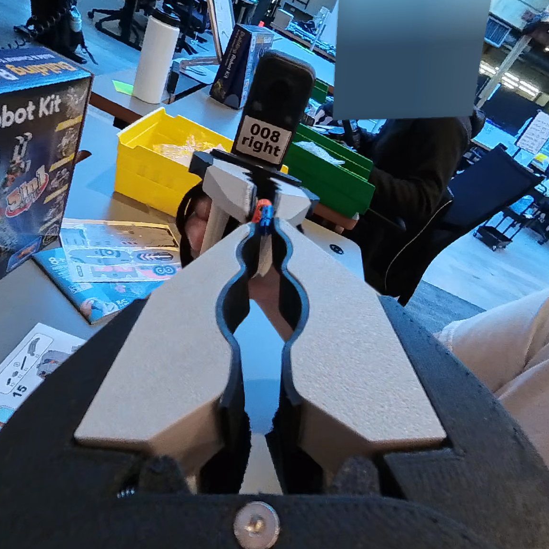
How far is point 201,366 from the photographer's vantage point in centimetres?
7.8

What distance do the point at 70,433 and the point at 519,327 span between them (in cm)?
44.3

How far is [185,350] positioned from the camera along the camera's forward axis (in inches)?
3.22

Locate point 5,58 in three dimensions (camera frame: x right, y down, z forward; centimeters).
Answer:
(-23.1, -18.7, 31.8)

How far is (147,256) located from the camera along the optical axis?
55.2 cm

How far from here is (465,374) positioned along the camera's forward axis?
77 millimetres

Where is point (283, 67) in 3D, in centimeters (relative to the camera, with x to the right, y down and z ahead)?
(0.6, -15.1, 27.2)

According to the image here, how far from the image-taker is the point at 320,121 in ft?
4.413

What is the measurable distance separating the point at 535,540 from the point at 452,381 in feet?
0.087

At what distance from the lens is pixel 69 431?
2.62 inches

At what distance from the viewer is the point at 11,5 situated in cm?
325.0

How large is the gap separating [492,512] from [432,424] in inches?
0.56

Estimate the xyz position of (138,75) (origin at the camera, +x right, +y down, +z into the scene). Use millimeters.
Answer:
(-337, -500, 930)

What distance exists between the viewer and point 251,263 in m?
0.128

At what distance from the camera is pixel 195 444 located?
7.0cm
